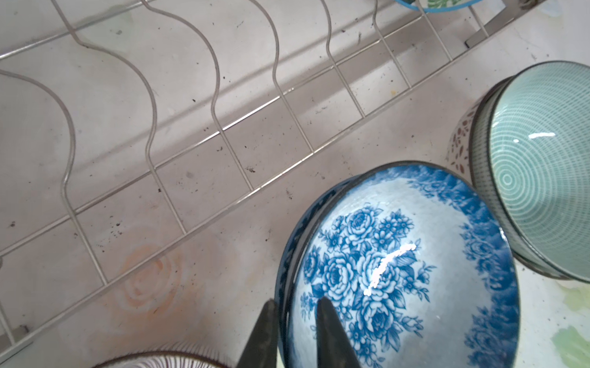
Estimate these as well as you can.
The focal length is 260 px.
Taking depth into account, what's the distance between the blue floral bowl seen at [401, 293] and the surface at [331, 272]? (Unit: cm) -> 3.9 cm
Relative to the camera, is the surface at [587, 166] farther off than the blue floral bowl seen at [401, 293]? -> yep
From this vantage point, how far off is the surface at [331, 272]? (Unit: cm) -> 12.6 cm
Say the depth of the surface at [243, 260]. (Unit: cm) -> 17.1 cm
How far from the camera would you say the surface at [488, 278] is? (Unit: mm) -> 126 mm
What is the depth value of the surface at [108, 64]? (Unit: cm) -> 17.2 cm
